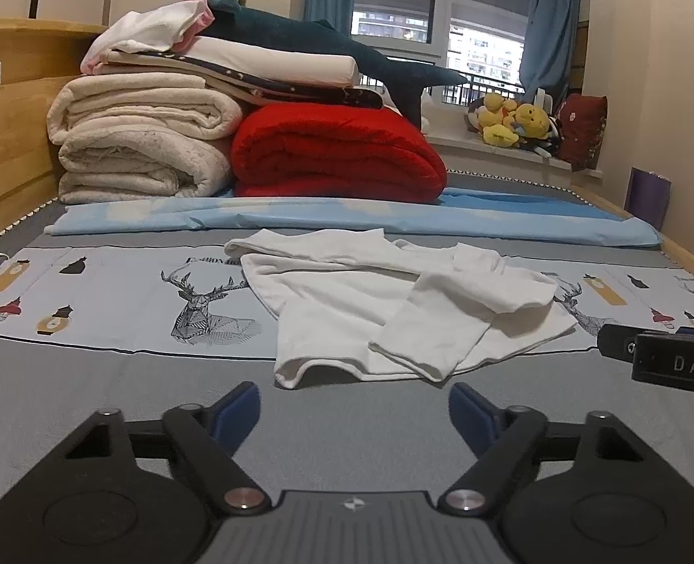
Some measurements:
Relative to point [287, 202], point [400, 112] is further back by 234 mm.
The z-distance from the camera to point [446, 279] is 526 mm.
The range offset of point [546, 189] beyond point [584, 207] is 213 mm.
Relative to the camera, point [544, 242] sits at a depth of 898 mm.
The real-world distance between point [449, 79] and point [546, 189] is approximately 762 mm.
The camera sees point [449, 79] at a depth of 1003 mm.
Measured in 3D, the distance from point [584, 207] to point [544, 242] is 575 mm.
